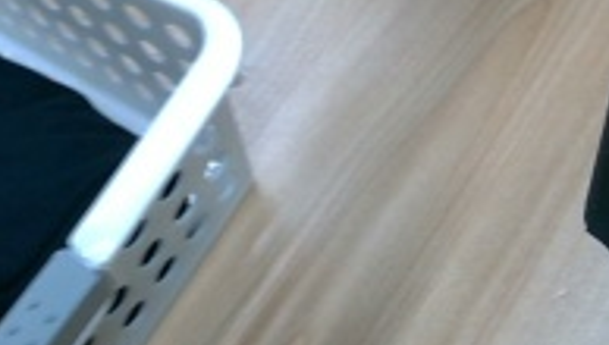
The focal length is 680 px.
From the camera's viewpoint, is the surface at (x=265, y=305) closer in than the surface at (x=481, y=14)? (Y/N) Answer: Y
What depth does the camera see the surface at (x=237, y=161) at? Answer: 208 mm
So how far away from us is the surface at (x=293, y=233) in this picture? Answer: 223 mm
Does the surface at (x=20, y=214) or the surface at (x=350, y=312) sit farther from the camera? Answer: The surface at (x=350, y=312)
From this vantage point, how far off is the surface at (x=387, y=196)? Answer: 225 mm
